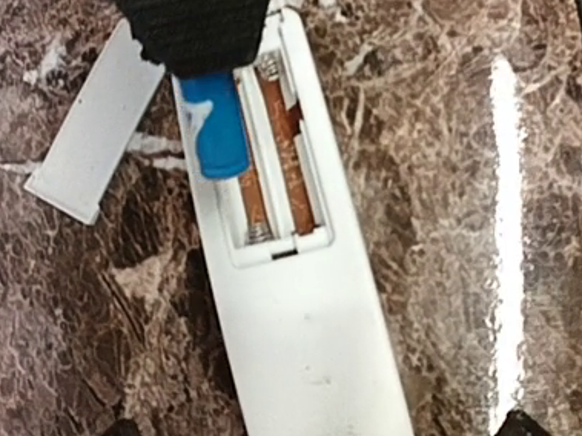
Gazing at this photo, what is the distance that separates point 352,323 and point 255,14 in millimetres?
66

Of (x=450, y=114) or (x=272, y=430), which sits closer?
(x=272, y=430)

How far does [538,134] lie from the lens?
0.436 feet

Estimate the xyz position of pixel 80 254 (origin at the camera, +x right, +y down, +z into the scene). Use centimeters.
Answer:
(-6.0, 1.1, 14.3)

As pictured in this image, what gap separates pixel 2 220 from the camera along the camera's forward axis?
149mm

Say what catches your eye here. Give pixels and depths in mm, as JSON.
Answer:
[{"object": "cover", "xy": [100, 120], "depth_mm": 148}, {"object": "white remote control", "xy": [309, 367], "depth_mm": 110}]

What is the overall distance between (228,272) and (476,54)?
91 mm

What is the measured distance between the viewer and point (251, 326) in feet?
0.374

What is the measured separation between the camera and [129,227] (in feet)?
0.469

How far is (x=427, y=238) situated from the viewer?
132mm

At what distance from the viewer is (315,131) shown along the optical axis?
0.120 meters

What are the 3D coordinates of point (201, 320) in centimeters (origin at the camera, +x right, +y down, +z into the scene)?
(-2.3, 2.7, 13.6)

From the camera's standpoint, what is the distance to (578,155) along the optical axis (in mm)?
130

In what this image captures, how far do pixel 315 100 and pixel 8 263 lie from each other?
0.105 m

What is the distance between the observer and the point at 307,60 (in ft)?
0.404

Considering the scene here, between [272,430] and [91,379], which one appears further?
[91,379]

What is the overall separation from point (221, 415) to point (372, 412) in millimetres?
44
